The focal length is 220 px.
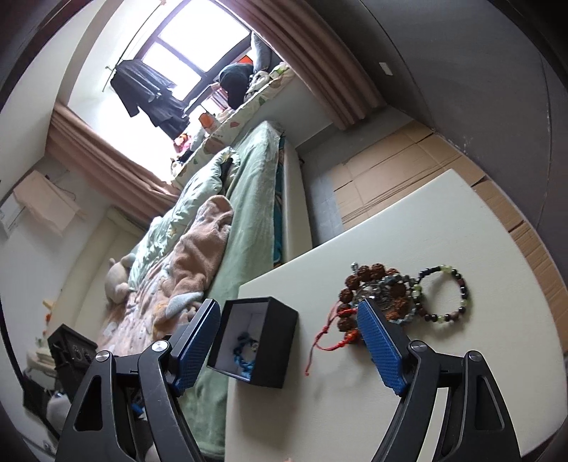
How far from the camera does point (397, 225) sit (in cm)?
26.7

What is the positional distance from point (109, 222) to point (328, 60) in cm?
264.3

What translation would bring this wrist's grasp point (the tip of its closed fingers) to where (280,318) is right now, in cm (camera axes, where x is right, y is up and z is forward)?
(-0.9, -5.9, 14.5)

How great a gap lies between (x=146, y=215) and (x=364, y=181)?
2.133m

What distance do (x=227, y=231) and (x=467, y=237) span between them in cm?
57.7

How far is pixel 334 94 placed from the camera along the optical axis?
3.914ft

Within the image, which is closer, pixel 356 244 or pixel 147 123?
pixel 356 244

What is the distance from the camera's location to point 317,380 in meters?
0.223

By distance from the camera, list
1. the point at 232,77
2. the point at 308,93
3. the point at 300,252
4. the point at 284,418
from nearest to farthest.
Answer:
the point at 284,418
the point at 300,252
the point at 308,93
the point at 232,77

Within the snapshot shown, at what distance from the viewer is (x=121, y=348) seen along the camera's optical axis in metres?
0.811

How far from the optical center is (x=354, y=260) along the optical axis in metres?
0.290

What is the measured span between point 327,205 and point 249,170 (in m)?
0.476

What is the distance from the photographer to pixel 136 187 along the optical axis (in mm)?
1711

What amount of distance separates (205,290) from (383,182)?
2.939ft

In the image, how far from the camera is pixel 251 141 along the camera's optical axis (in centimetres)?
121.7

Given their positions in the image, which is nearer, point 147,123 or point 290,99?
point 290,99

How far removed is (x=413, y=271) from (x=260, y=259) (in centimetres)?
39.9

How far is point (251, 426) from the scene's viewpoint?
0.748ft

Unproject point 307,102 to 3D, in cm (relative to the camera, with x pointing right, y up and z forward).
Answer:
(15.0, 105.9, 137.6)

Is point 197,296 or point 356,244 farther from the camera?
point 197,296

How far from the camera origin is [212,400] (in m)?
0.299

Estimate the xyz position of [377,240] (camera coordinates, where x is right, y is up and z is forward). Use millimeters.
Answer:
(122, 7, 279)

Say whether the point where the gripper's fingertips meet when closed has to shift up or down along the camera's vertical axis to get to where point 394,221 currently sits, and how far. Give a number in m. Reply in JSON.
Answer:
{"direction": "up", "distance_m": 0.069}

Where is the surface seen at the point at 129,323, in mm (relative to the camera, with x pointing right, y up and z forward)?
(-893, -443, 939)

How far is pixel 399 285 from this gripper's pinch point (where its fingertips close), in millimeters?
143

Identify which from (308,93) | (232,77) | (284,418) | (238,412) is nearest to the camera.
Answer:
(284,418)

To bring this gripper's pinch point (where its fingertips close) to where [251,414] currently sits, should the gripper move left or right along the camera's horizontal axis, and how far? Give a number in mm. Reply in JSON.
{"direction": "left", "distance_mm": 52}
